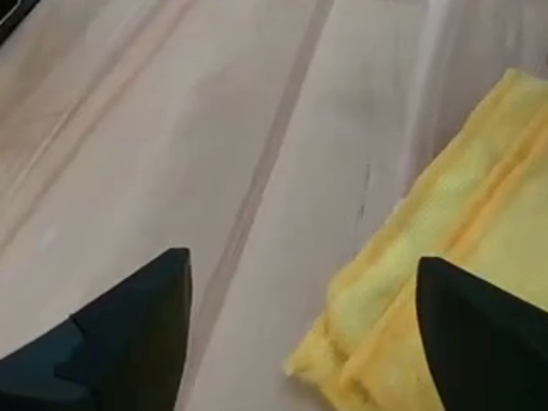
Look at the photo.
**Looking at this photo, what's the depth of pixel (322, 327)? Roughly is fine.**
About 16 centimeters.

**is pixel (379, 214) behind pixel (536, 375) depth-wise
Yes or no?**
Yes

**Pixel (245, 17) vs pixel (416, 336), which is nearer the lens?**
It's pixel (416, 336).

